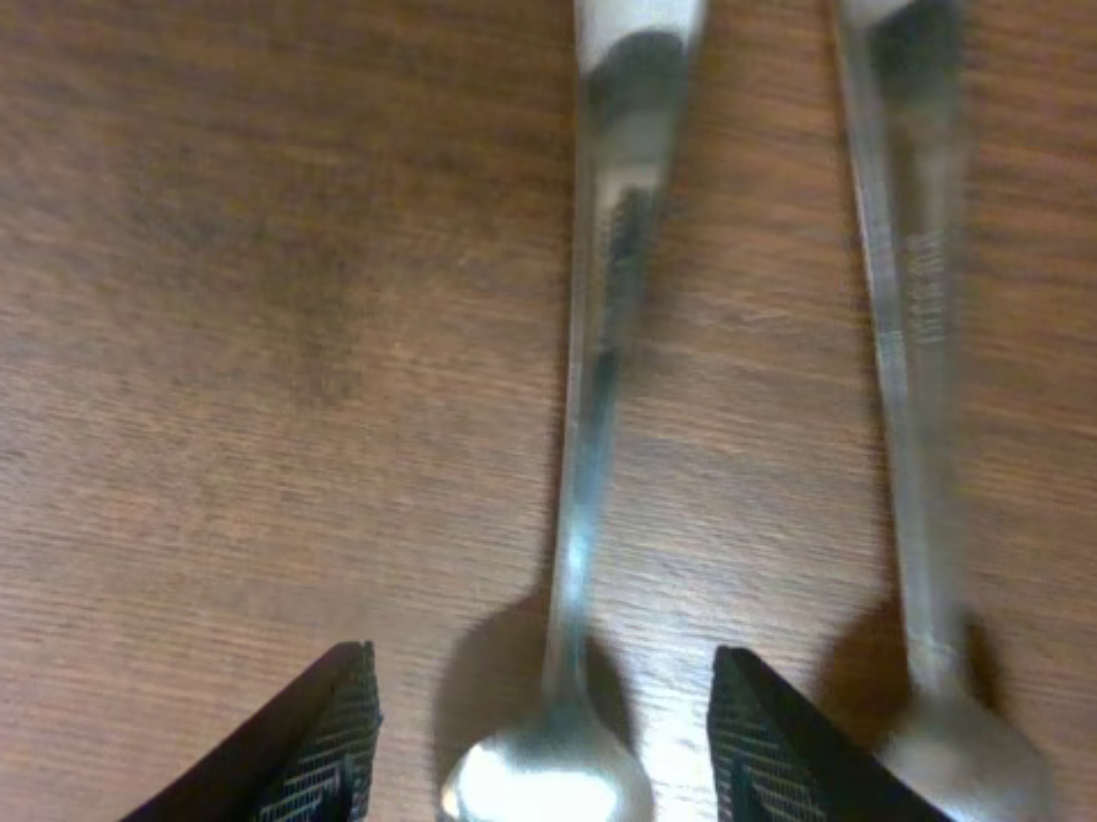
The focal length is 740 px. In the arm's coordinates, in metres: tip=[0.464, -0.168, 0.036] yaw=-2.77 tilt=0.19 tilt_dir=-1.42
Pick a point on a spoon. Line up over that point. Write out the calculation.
Spoon: at (554, 772)
Where the gripper would land: (525, 542)
Offset right in the image ≈ 0.005 m
Offset up in the image ≈ -0.037 m
Image right, in the arm's axes = (cos(yaw), sin(yaw)) = (cos(-2.77), sin(-2.77)) = (-0.932, -0.363)
Image up, in the arm's axes = (-sin(yaw), cos(yaw)) = (0.363, -0.932)
Move = offset right × image right + offset up × image up = 0.005 × (-0.932, -0.363) + (-0.037) × (0.363, -0.932) = (-0.018, 0.033) m
New position = tip + move = (0.464, -0.168) + (-0.018, 0.033) = (0.446, -0.135) m
Distance to move = √((-0.018)² + 0.033²) = 0.038 m
Lined up already (within 0.02 m)? 0.038 ≥ 0.02, so no
